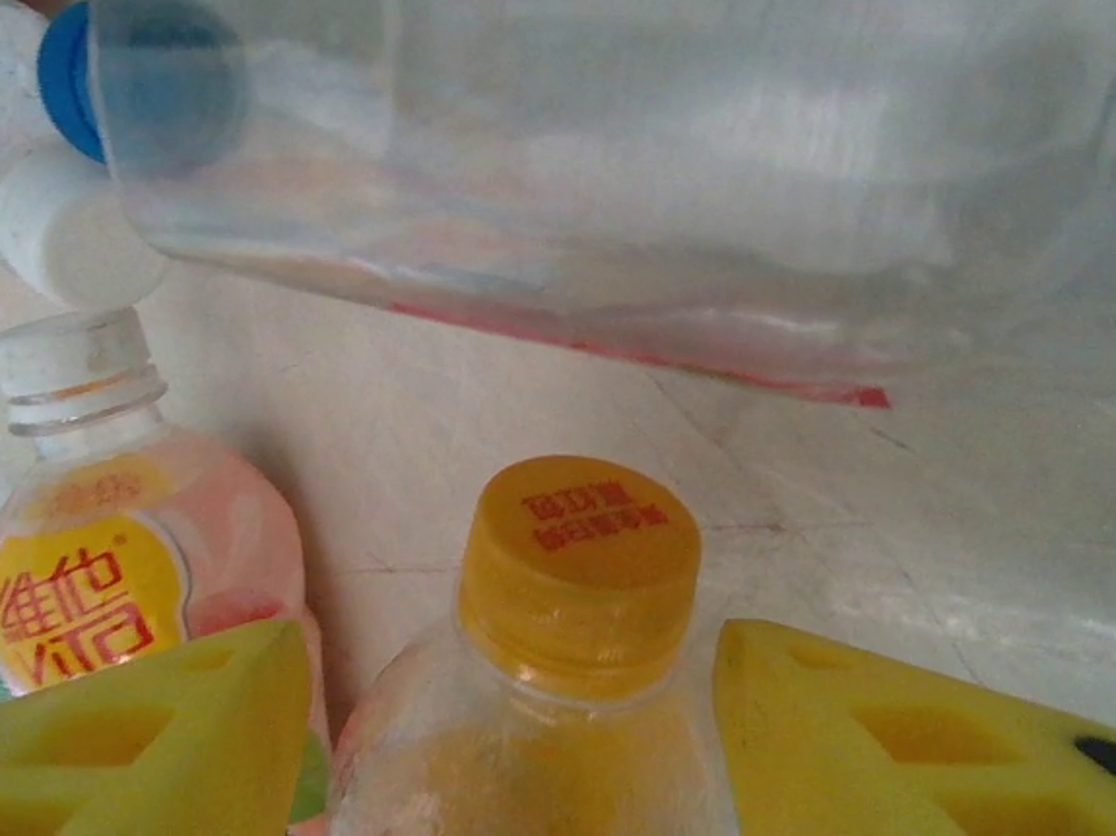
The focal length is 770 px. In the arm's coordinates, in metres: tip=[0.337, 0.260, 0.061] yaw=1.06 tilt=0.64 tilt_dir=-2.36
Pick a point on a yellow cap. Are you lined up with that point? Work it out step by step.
Yellow cap: at (577, 555)
Going straight down, the gripper lands at: (511, 660)
Offset right in the image ≈ 0.007 m
Offset up in the image ≈ 0.016 m
Image right, in the arm's axes = (cos(yaw), sin(yaw)) = (cos(1.06), sin(1.06)) = (0.489, 0.872)
Image up, in the arm's axes = (-sin(yaw), cos(yaw)) = (-0.872, 0.489)
Move = offset right × image right + offset up × image up = 0.007 × (0.489, 0.872) + 0.016 × (-0.872, 0.489) = (-0.011, 0.014) m
New position = tip + move = (0.337, 0.260) + (-0.011, 0.014) = (0.326, 0.274) m
Distance to move = √((-0.011)² + 0.014²) = 0.018 m
Lined up (within 0.02 m)? 0.018 < 0.02, so yes
